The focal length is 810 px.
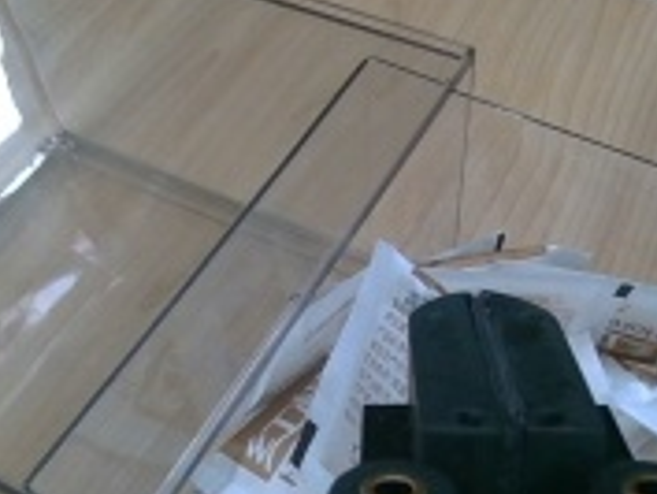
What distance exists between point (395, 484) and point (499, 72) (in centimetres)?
33.5

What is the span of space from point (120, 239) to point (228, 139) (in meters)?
0.062

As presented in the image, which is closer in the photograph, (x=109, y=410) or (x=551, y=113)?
(x=109, y=410)

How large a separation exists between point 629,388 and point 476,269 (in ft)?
0.172

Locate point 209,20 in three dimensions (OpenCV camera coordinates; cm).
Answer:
(-3.6, -7.0, 26.0)

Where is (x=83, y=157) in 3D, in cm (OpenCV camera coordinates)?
(-10.4, -3.7, 35.9)

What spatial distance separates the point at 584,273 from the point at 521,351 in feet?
0.419

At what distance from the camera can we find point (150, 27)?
10.99 inches

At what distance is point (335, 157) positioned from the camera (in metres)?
0.203

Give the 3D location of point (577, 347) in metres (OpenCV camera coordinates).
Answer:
(0.072, 0.029, 0.226)

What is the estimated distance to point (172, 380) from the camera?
18.0 centimetres

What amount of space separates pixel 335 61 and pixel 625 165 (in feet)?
0.296

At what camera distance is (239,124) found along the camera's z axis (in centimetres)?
29.7

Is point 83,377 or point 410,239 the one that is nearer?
point 410,239

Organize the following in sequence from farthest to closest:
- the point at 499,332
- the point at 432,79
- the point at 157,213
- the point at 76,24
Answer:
1. the point at 157,213
2. the point at 76,24
3. the point at 432,79
4. the point at 499,332

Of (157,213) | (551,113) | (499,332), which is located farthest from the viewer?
(551,113)

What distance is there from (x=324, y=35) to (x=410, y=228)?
63mm

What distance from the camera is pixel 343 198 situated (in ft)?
0.648

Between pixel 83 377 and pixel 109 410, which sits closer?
pixel 109 410

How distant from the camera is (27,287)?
1.038ft

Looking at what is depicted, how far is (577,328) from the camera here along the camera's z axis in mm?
230

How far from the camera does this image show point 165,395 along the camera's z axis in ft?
0.589

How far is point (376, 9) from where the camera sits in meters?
0.417
